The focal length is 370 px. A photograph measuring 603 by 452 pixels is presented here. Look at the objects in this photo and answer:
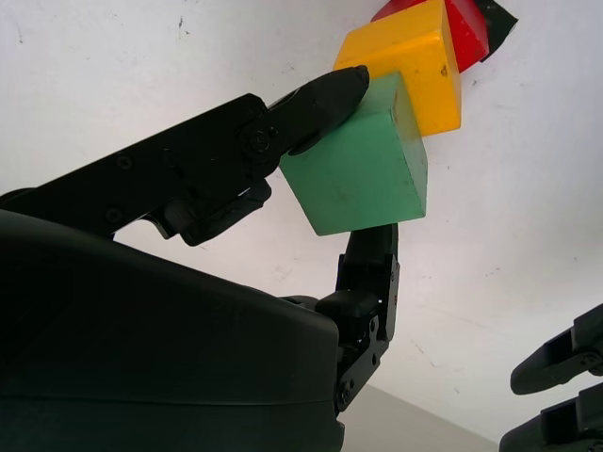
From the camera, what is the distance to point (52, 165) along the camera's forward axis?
1.433ft

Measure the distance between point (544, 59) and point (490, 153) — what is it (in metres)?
0.077

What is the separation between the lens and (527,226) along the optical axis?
13.18 inches

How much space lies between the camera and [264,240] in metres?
0.451

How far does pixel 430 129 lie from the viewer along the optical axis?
17.5 centimetres

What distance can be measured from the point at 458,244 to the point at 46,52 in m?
0.421

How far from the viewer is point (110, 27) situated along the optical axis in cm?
28.8

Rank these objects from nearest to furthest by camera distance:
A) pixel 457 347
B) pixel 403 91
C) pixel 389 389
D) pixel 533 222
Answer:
pixel 403 91 < pixel 533 222 < pixel 457 347 < pixel 389 389

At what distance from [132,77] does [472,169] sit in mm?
299

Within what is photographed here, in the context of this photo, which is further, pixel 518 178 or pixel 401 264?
pixel 401 264

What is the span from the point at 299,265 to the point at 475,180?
0.237m

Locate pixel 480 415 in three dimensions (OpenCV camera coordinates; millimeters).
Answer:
(328, 362, 705)

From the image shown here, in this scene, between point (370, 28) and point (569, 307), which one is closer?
point (370, 28)

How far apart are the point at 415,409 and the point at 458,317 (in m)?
0.366

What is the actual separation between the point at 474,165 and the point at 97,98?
1.128 feet

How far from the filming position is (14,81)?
0.355 m

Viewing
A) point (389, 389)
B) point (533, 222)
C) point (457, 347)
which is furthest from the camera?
point (389, 389)

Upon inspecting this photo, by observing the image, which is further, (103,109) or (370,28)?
(103,109)

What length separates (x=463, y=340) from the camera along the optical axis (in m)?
0.513

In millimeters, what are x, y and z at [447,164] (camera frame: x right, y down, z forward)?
(115, -53, 309)

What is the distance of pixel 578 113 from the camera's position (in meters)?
0.246

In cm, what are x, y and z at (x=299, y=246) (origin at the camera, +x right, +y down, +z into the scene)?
(-1.2, 2.3, 44.2)

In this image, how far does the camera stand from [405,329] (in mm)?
526
